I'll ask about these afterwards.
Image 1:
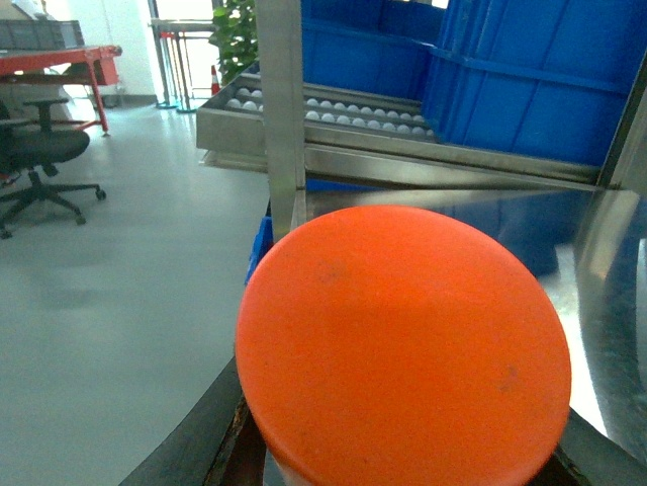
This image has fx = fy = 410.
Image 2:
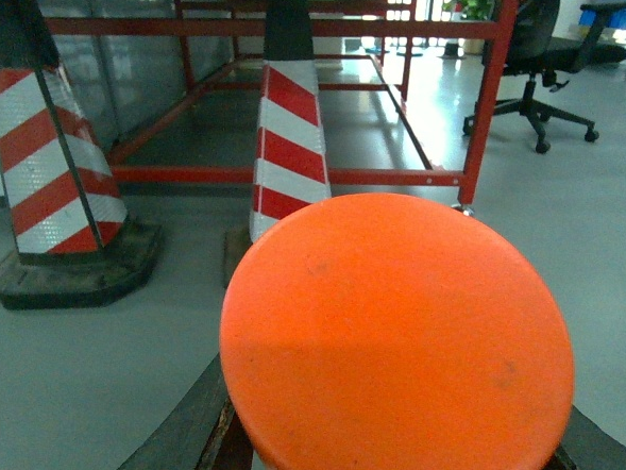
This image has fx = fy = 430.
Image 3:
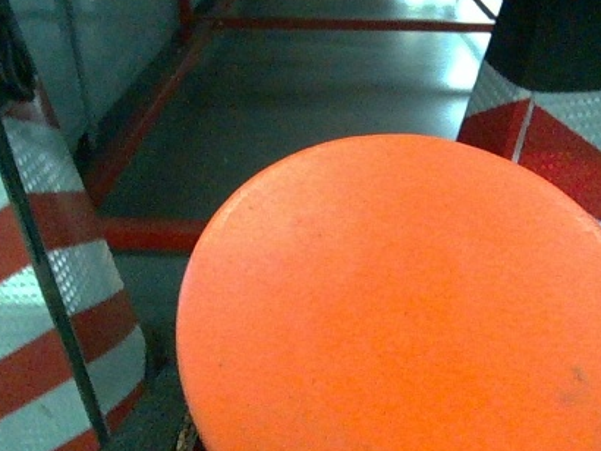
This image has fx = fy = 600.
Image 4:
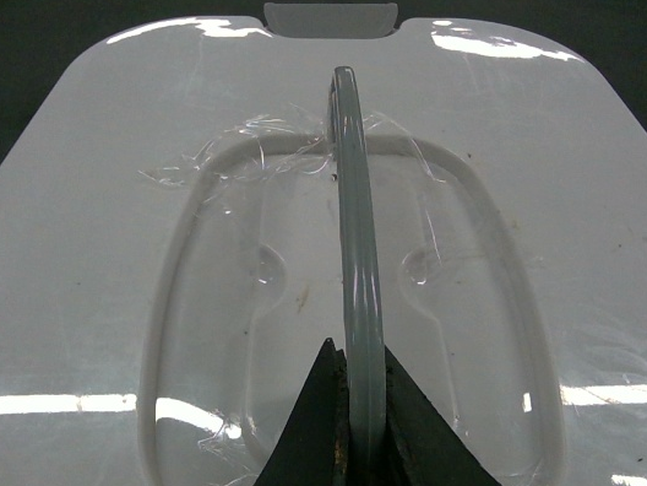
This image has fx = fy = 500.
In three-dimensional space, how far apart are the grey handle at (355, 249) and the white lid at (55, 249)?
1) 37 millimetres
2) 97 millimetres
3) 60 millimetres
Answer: 2
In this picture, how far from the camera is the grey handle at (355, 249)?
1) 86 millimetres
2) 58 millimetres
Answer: 1
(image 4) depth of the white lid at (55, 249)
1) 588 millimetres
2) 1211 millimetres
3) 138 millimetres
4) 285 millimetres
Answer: 3
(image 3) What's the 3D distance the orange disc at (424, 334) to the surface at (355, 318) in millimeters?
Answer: 7 millimetres
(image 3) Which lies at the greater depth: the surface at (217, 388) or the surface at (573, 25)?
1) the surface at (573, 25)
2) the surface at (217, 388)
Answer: 1
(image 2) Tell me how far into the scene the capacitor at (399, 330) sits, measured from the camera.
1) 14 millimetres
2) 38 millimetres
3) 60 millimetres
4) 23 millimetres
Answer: 3
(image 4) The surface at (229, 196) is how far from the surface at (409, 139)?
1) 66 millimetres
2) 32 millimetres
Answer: 1
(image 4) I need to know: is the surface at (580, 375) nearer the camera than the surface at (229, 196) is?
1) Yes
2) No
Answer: 1
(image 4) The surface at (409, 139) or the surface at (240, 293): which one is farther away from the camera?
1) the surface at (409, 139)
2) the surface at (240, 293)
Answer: 1
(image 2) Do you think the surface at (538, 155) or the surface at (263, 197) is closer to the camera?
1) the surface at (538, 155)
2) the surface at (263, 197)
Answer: 2
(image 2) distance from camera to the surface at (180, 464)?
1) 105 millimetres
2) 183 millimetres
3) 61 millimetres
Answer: 3
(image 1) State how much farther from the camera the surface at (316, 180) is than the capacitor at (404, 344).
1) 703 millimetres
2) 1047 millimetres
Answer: 1
